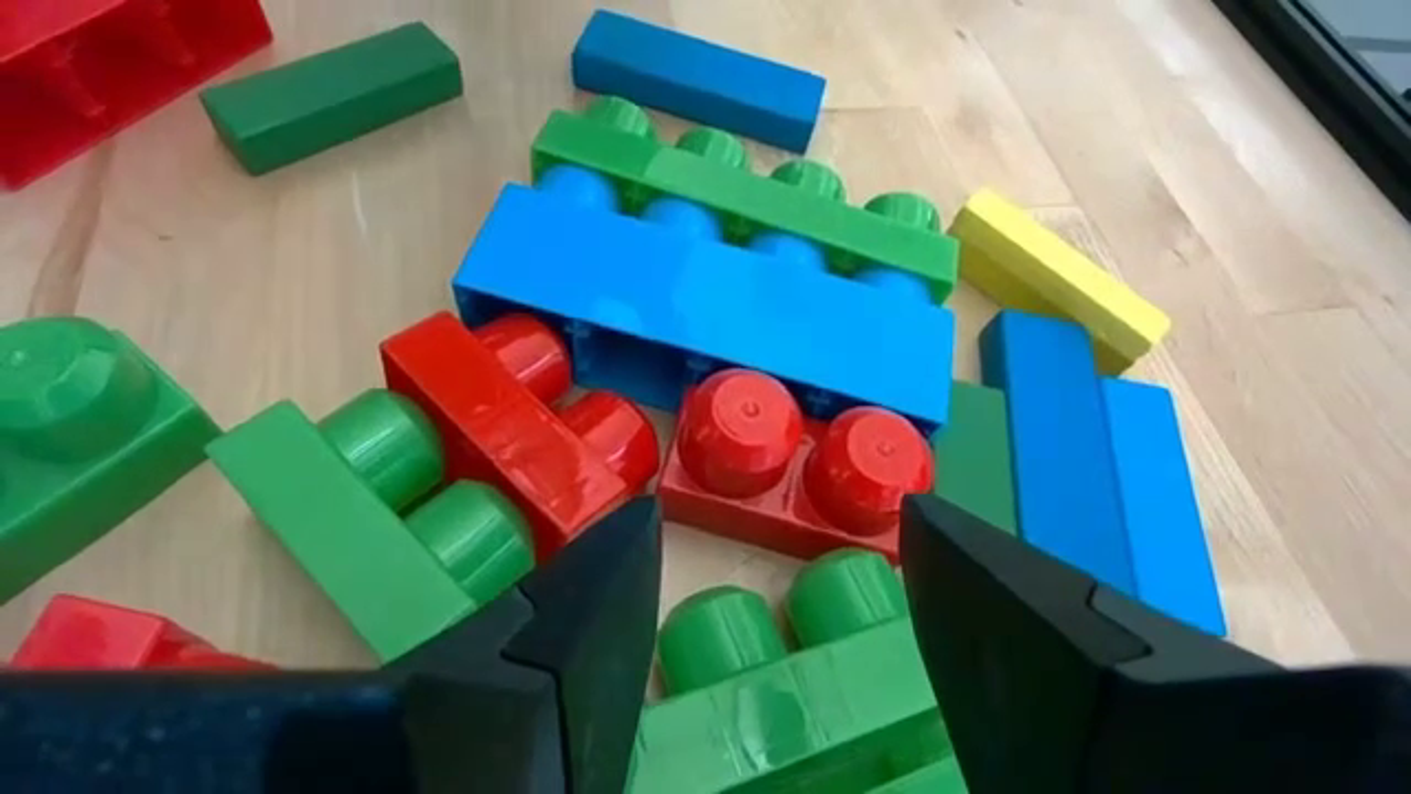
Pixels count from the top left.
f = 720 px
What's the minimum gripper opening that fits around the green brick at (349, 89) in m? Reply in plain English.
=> About 0.028 meters.
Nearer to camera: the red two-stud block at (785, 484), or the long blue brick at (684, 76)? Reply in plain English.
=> Looks like the red two-stud block.
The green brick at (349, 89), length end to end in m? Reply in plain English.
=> I'd put the green brick at (349, 89) at 0.075 meters.
